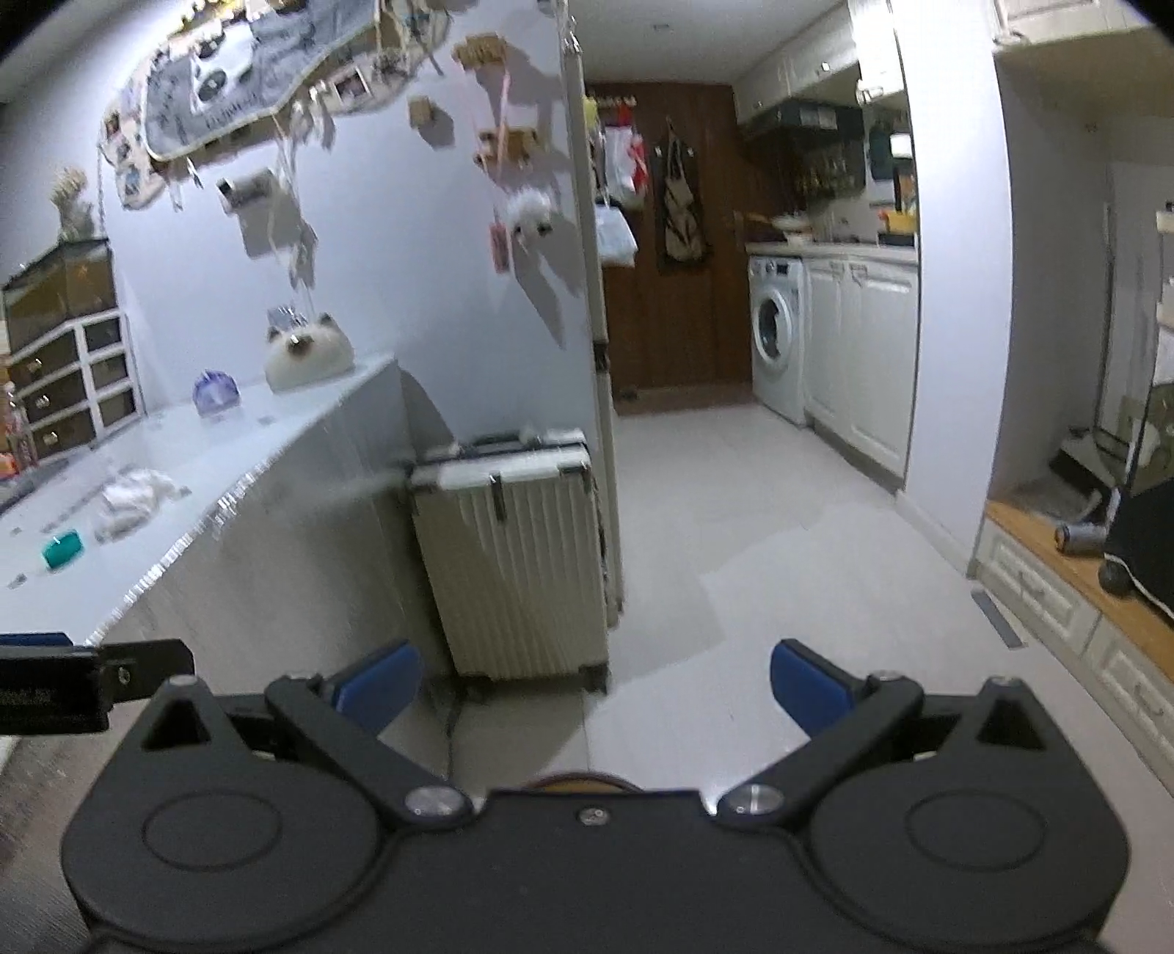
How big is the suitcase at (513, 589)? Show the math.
True size ≈ 52.4 cm
Opposite edges: (499, 437), (522, 678)
Apparent size = √((522 - 499)² + (678 - 437)²) = 242 px
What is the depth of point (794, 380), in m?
2.54
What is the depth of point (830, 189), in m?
2.47
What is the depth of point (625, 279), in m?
2.96
